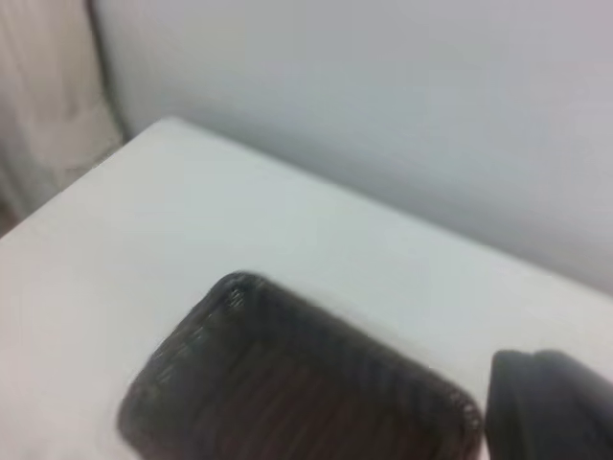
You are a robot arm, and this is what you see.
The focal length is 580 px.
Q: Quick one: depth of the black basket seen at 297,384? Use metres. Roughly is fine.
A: Its depth is about 0.61 metres.
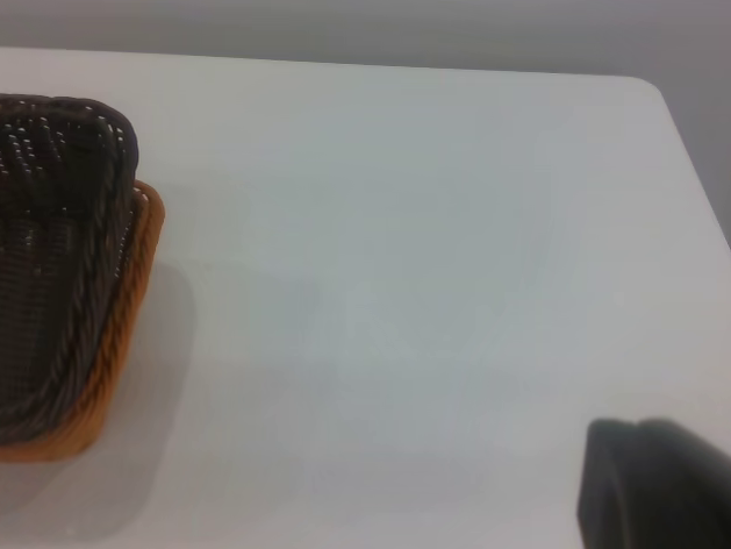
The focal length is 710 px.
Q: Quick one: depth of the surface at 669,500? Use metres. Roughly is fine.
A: Its depth is about 0.10 metres.
